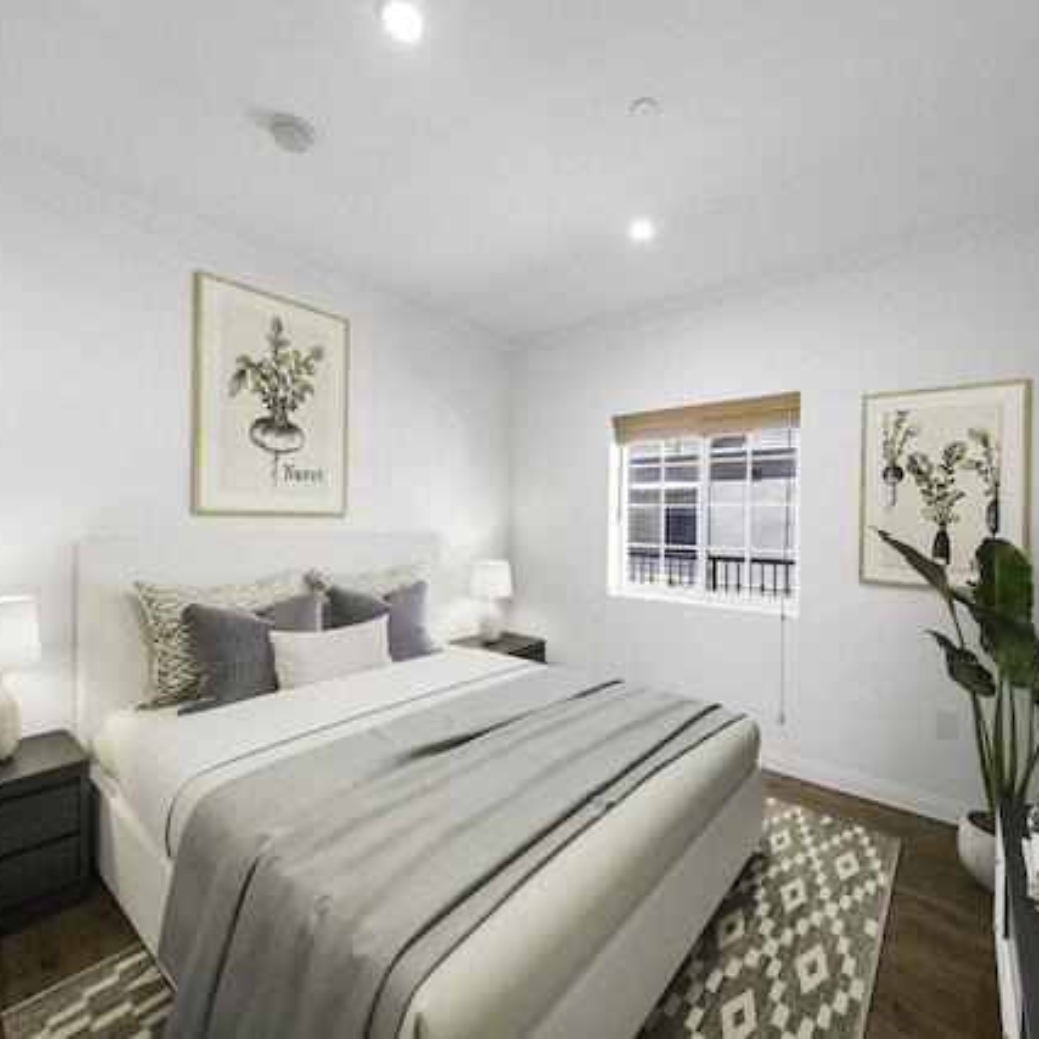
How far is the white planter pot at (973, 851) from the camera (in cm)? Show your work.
Endpoints: (983, 809), (983, 889)
Real size ≈ 30.1 cm
Size in pixels = 889 - 809 = 80 px
Focal length ≈ 580 px
Depth = focal length · real size / size in pixels = 580 · 30.1 / 80 = 218.2 cm
